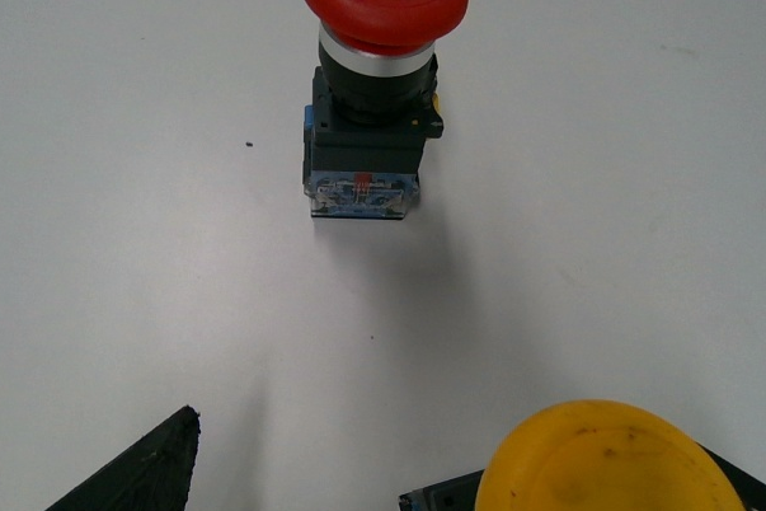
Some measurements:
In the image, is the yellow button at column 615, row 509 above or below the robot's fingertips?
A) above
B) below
B
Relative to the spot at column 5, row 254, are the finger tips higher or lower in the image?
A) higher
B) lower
B
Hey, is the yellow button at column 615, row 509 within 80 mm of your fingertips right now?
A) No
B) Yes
B
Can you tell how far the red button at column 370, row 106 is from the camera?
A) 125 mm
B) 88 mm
A
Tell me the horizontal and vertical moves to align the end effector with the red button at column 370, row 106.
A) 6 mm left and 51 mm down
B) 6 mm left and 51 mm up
B
